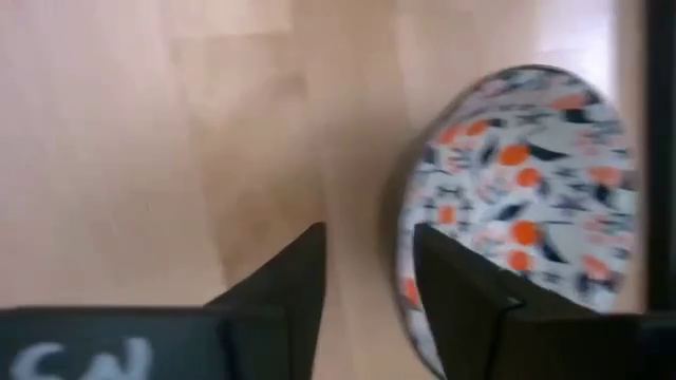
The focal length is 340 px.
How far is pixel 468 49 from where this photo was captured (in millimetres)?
197

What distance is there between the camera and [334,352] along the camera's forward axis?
0.526 feet

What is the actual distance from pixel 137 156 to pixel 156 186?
13 mm

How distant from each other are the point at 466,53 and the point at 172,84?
0.519 feet

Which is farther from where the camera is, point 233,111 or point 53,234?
point 233,111

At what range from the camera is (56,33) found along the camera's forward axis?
0.11 metres

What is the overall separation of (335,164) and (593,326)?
12.7 cm

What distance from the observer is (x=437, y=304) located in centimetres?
8.7

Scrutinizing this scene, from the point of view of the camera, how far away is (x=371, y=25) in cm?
16.9

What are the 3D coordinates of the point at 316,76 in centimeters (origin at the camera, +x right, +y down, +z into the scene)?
(-1.0, -5.3, 15.6)

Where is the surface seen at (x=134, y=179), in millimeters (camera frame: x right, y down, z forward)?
(-74, -4, 124)

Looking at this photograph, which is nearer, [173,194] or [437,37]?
[173,194]

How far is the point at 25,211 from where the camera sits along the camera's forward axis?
0.363 ft

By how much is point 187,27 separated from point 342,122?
0.07 metres

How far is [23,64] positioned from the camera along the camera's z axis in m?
0.11

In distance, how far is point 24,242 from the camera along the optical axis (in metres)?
0.11

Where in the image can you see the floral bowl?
(524, 201)
